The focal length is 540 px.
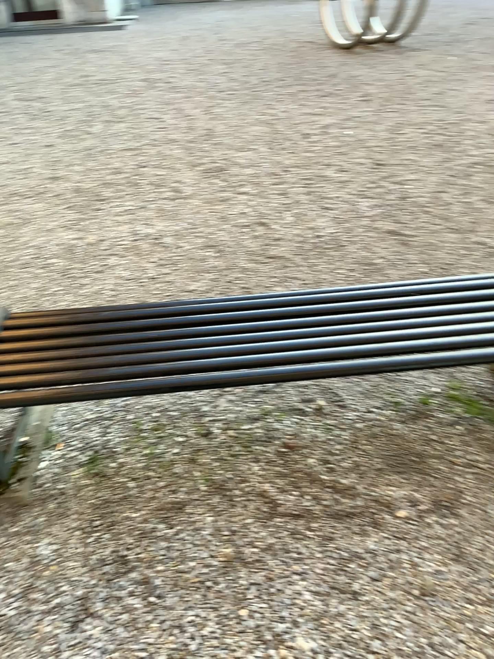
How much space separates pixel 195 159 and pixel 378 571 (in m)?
4.10

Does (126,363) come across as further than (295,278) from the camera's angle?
No

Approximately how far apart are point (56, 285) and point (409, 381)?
202cm

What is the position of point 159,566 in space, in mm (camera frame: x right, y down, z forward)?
(-263, 742, 1656)

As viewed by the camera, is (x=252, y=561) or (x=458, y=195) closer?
(x=252, y=561)

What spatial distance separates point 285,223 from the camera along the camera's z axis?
374cm

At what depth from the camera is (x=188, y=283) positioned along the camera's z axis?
10.2ft

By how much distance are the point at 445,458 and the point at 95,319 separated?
1.37 metres

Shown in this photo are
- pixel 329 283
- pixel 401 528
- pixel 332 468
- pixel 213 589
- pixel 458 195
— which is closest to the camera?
pixel 213 589

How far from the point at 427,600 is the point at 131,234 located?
288 centimetres

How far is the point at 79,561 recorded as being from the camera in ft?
5.54

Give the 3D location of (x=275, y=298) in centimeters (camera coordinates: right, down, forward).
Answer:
(11, -9, 210)

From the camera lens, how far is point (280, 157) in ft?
16.2

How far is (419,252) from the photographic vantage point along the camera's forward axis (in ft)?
10.9

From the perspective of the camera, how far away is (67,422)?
2162 mm

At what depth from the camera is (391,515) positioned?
1.78 m

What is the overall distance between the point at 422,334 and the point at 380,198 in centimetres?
252

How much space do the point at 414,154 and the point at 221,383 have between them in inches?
156

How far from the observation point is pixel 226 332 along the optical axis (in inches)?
73.7

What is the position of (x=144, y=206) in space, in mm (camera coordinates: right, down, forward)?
(-770, -880, 4113)

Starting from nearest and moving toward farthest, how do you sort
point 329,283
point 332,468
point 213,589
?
point 213,589 → point 332,468 → point 329,283

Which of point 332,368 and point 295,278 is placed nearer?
point 332,368

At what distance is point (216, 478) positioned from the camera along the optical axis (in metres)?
1.93
